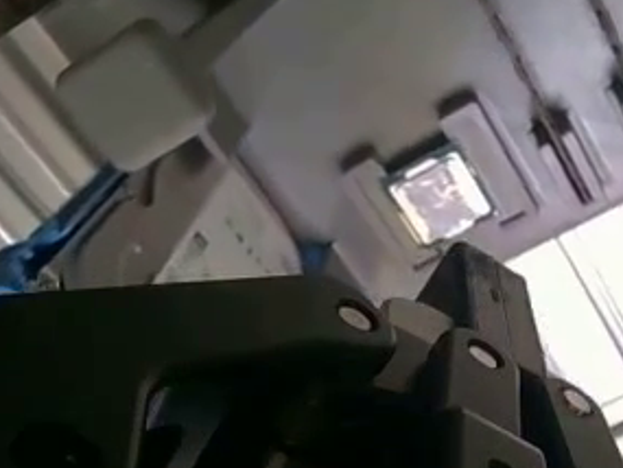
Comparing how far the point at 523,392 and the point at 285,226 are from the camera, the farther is the point at 285,226.
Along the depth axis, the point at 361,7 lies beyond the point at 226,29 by 6.9 cm.
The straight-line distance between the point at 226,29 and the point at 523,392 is 18.0 cm.
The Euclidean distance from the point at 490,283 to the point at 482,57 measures 21.1 cm.
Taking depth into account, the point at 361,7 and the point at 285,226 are 9.8 cm apart.
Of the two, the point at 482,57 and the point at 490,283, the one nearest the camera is the point at 490,283.
